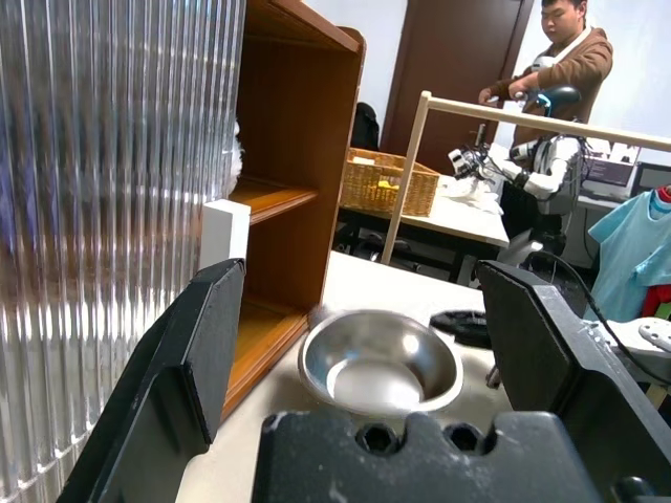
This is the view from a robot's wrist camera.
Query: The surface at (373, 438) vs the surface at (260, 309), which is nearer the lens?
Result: The surface at (373, 438)
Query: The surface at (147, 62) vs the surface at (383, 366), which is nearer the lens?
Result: The surface at (147, 62)
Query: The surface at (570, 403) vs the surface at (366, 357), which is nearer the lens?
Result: The surface at (570, 403)
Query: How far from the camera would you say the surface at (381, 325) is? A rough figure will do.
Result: ~453mm
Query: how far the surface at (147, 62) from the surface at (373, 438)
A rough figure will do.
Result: ~178mm
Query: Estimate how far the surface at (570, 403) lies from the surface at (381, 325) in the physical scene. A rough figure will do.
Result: ~384mm
